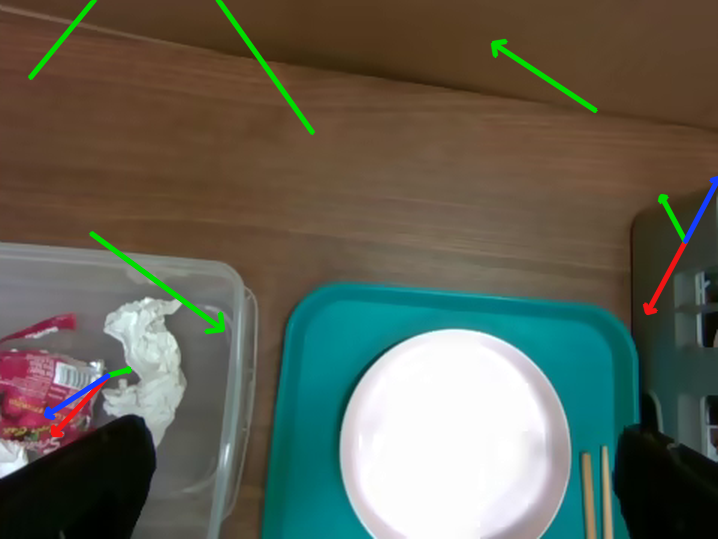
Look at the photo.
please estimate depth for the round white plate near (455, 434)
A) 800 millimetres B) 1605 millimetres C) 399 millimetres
C) 399 millimetres

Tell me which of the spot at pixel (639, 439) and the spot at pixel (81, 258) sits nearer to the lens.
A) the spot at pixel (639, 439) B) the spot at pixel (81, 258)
A) the spot at pixel (639, 439)

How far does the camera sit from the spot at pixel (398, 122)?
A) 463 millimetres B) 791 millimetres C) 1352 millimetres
A) 463 millimetres

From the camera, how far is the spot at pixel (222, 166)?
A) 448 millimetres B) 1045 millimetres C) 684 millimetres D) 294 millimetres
A) 448 millimetres

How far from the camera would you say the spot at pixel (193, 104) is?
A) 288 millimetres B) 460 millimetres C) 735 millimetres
B) 460 millimetres

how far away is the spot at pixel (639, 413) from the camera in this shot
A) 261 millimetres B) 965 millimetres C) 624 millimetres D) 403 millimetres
D) 403 millimetres

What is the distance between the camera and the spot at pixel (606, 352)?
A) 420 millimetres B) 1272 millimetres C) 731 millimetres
A) 420 millimetres

